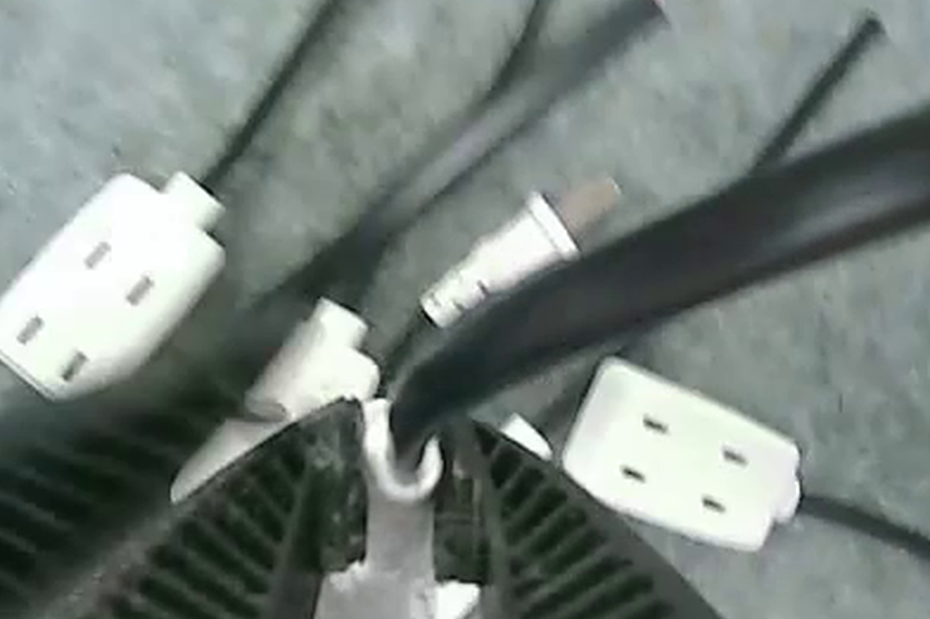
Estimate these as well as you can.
Input: What is the distance between the camera and the outlet socket? Use centimetres.
Output: 23.2 centimetres
Input: Looking at the outlet socket, how wide is it? Use centimetres.
Output: 3.3 centimetres
Input: What would the outlet socket measure tip to tip? Use centimetres.
Output: 5.6 centimetres
